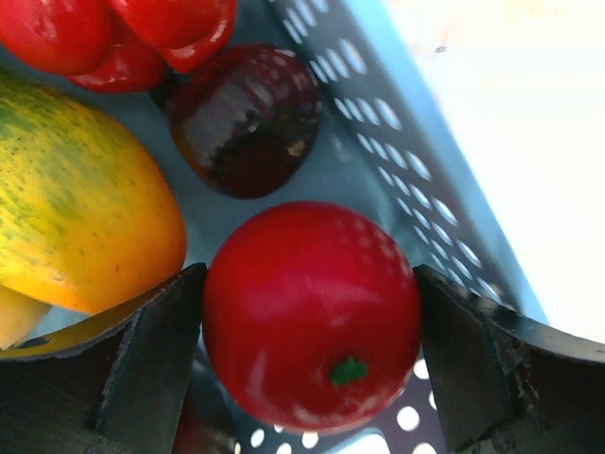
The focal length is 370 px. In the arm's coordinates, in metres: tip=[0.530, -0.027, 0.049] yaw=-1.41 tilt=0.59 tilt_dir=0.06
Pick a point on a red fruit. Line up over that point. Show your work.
Red fruit: pixel (312, 319)
Spot straight below the gripper: (309, 275)
Gap right in the image ~ -0.002 m
Gap up in the image ~ 0.007 m, ignoring height (the point only appears below the landing spot because of the viewpoint)
Image right, in the arm's axes = (cos(yaw), sin(yaw)) = (cos(-1.41), sin(-1.41)) = (0.160, -0.987)
Image up, in the arm's axes = (-sin(yaw), cos(yaw)) = (0.987, 0.160)
Move = gap right * image right + gap up * image up = -0.002 * (0.160, -0.987) + 0.007 * (0.987, 0.160) = (0.007, 0.003) m
Goal = tip + move = (0.530, -0.027) + (0.007, 0.003) = (0.537, -0.024) m
Length of the move = sqrt(0.007**2 + 0.003**2) = 0.008 m
Lined up to begin with (within 0.02 m)? 0.008 < 0.02, so yes
